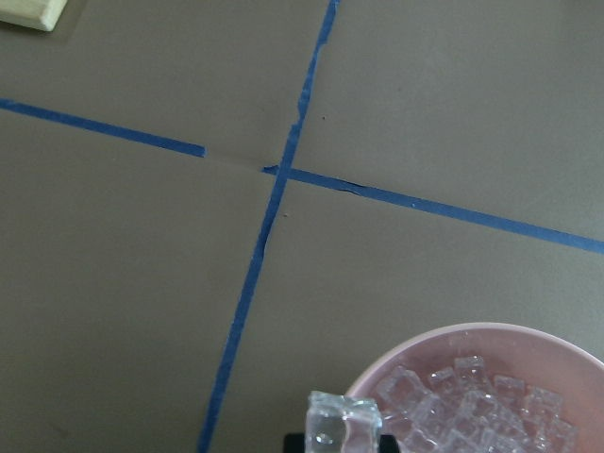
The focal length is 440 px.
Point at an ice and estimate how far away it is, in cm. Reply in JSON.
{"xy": [343, 424], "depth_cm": 15.2}
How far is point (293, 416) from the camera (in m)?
0.33
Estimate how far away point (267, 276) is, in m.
0.36
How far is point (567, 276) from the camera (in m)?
0.35
